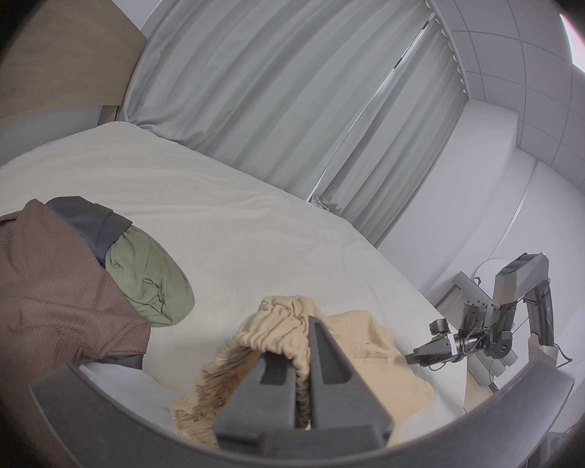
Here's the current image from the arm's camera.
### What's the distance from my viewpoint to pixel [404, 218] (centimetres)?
191 centimeters

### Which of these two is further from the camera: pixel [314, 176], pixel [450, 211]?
pixel [450, 211]

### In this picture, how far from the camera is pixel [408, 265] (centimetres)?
183 centimeters

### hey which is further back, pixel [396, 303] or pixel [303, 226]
pixel [303, 226]

